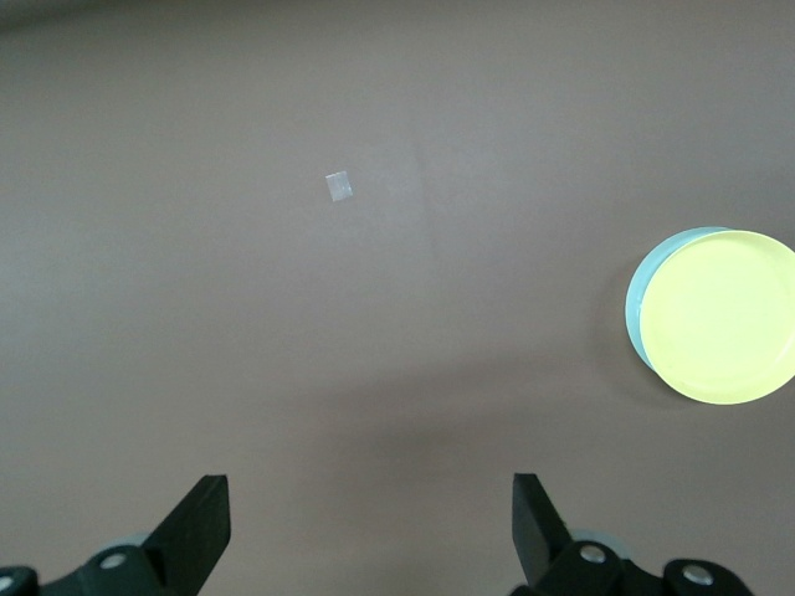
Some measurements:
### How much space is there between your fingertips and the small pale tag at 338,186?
The small pale tag at 338,186 is 0.430 meters away.

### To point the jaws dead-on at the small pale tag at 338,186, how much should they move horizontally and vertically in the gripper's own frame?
You'd move 0.061 meters to the left and 0.160 meters up.

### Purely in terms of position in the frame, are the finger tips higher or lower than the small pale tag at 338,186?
The finger tips are lower in the frame.

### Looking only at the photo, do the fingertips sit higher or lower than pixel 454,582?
In the photo, the fingertips appear higher than pixel 454,582.

